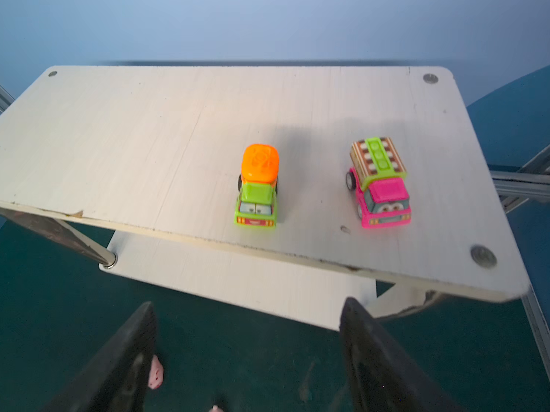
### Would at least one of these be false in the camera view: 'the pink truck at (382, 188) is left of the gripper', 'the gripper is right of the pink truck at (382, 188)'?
yes

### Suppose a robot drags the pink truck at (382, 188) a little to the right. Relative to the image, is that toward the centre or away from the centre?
away from the centre

